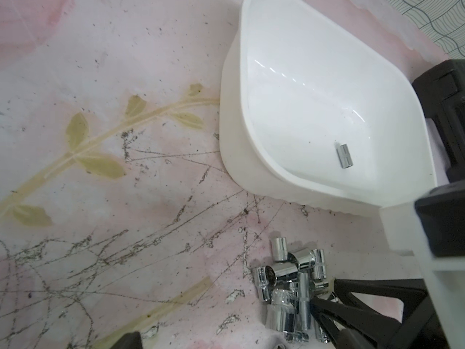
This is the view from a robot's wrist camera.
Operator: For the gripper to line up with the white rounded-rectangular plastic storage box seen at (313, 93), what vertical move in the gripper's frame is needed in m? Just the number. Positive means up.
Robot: 0.070
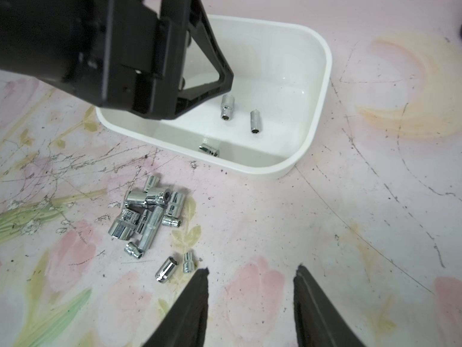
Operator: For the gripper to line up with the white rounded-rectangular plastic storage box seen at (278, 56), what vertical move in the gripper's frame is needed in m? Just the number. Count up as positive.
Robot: 0.087
